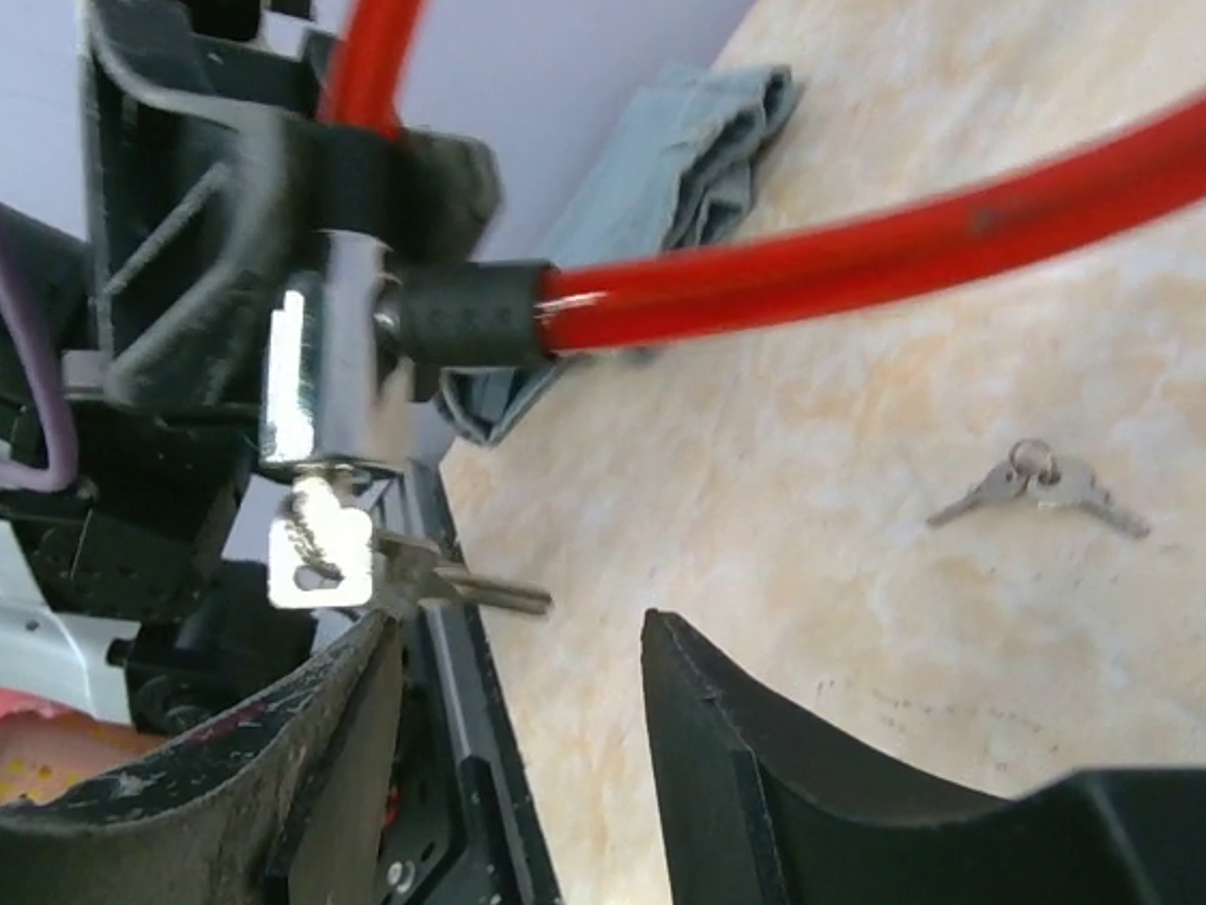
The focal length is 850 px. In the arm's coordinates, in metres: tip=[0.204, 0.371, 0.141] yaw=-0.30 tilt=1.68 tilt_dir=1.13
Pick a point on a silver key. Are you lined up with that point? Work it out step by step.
Silver key: at (1002, 486)
Going straight down, the gripper lands at: (529, 624)
Offset right in the picture ≈ 0.057 m
Offset up in the picture ≈ 0.079 m
Picture right, in the arm's axes = (cos(yaw), sin(yaw)) = (cos(-0.30), sin(-0.30)) = (0.955, -0.296)
Picture up, in the arm's axes = (-sin(yaw), cos(yaw)) = (0.296, 0.955)
Move = offset right × picture right + offset up × picture up = 0.057 × (0.955, -0.296) + 0.079 × (0.296, 0.955) = (0.078, 0.059) m
New position = tip + move = (0.204, 0.371) + (0.078, 0.059) = (0.282, 0.430) m
Distance to move = √(0.078² + 0.059²) = 0.098 m
Lined up (within 0.02 m)? 0.098 ≥ 0.02, so no
